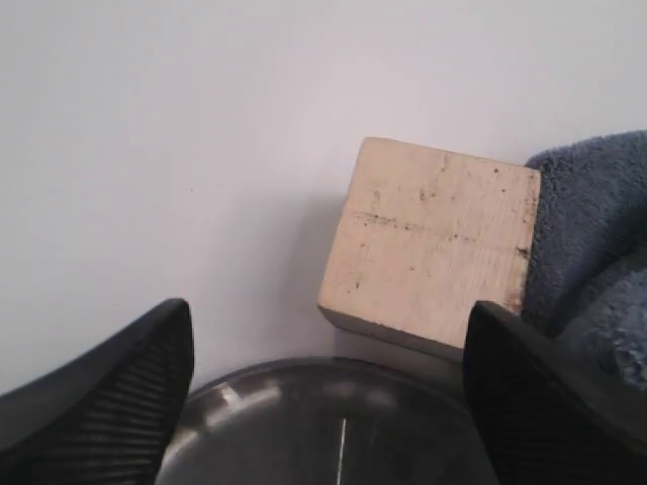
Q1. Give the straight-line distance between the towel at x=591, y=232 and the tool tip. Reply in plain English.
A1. Measured at the fingertips, my distance to the towel at x=591, y=232 is 14.9cm.

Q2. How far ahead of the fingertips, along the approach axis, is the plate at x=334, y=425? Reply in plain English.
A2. Only counting the approach direction, the plate at x=334, y=425 is forward of the fingertip plane by 9.7cm.

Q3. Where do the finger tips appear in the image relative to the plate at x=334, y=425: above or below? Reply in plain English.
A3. The finger tips appear above the plate at x=334, y=425 in the image.

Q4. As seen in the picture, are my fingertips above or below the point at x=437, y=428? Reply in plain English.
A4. The fingertips appear above the point at x=437, y=428 in the picture.

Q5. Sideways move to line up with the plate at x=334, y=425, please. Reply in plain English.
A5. In the left-right direction, the plate at x=334, y=425 is displaced from the claw by 0.5cm right.

